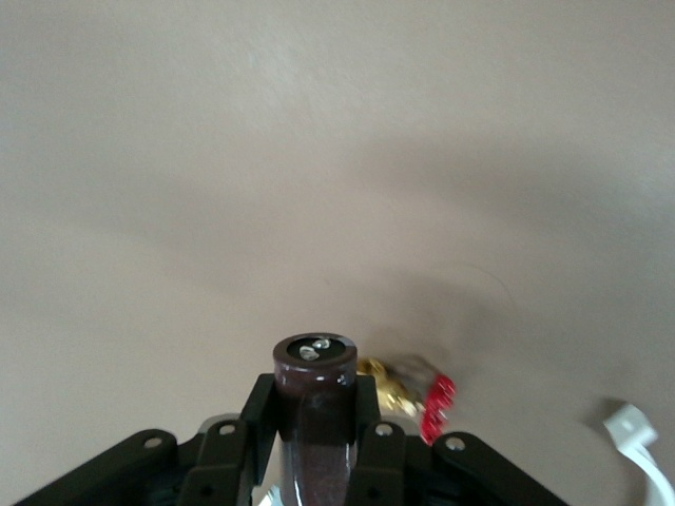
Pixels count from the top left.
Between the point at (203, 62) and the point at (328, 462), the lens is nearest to the point at (328, 462).
